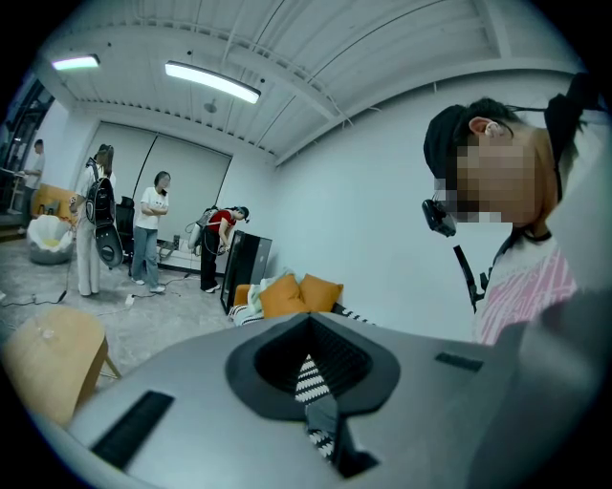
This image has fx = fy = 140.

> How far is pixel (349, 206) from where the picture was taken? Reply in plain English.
Relative to the camera, pixel (349, 206) sits at a depth of 4.0 ft.
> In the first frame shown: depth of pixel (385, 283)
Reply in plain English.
The camera depth at pixel (385, 283) is 2.8 ft.
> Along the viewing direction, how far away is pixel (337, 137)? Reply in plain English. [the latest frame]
Pixel (337, 137) is at a depth of 5.0 ft.
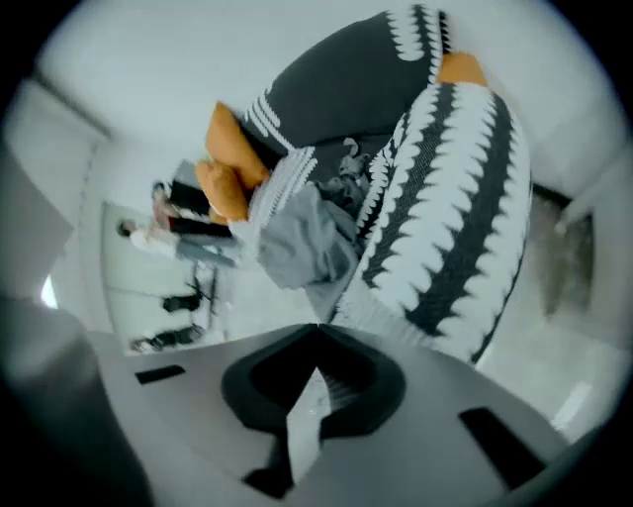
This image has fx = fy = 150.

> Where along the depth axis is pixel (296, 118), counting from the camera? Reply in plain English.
The camera sees pixel (296, 118) at a depth of 1.3 ft.
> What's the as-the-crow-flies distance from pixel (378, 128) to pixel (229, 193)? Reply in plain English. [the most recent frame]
The distance separating pixel (378, 128) and pixel (229, 193) is roughly 2.3 ft.
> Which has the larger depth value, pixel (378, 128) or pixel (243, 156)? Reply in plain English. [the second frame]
Between pixel (378, 128) and pixel (243, 156), the object deeper in the scene is pixel (243, 156).
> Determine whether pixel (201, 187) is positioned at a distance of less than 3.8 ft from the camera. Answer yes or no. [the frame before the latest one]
No.
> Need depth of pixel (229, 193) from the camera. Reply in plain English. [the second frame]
The camera depth at pixel (229, 193) is 2.2 ft.
